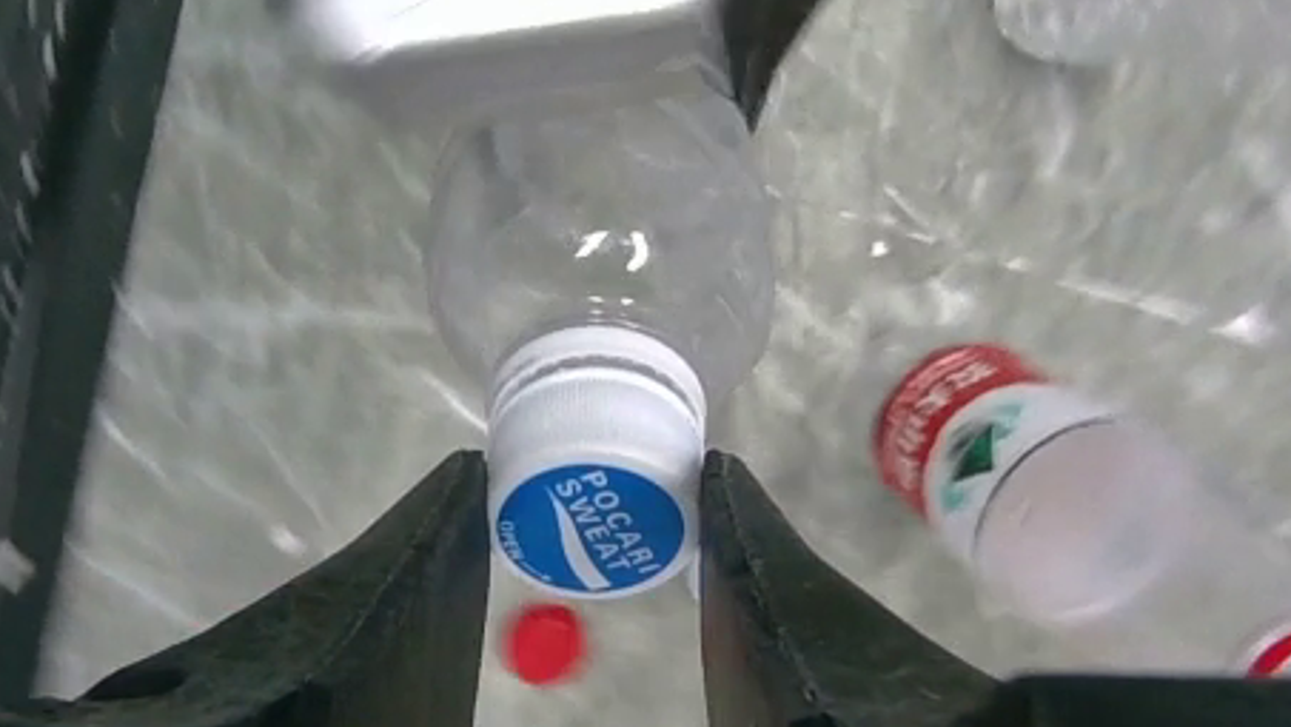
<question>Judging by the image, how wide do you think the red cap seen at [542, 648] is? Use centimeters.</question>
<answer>3.0 cm</answer>
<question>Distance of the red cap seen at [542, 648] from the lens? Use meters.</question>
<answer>0.427 m</answer>
